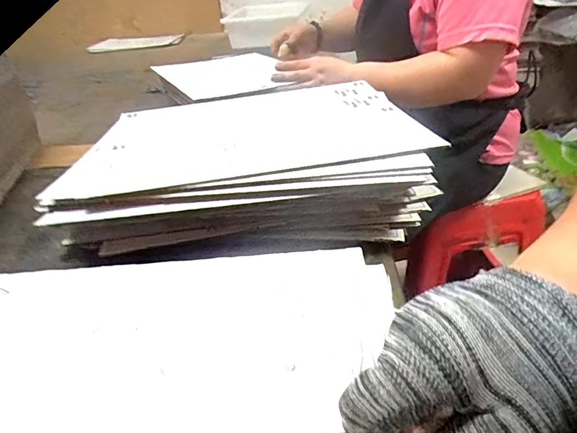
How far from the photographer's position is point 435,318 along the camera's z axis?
0.177 m

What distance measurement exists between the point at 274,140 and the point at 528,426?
517mm

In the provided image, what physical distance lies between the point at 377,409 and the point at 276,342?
0.116m

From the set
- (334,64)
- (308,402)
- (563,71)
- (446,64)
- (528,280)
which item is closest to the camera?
(528,280)

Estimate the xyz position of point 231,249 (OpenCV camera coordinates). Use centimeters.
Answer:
(-6.2, 3.6, 45.8)

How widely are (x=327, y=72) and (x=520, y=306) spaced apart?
0.641 metres

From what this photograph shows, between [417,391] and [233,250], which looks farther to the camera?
[233,250]

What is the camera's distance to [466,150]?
2.633 feet

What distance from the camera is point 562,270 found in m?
0.192

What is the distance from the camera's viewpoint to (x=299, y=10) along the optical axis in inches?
67.57

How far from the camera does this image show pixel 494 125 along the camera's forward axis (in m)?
0.811

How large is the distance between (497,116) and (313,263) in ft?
2.158

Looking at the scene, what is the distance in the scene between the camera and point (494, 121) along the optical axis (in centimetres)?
81.1

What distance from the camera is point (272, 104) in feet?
2.113

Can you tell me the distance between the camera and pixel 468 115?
31.29 inches

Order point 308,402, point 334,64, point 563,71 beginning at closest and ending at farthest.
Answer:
point 308,402 < point 334,64 < point 563,71

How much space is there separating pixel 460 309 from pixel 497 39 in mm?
598

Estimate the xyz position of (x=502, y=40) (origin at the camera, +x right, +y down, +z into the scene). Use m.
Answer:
(0.325, -0.267, 0.635)

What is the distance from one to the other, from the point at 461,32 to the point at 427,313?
618mm

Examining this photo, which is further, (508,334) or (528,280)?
(528,280)

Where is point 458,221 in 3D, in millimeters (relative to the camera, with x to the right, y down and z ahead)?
(374, 11, 919)

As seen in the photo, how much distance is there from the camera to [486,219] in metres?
0.931

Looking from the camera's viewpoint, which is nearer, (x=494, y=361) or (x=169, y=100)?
(x=494, y=361)
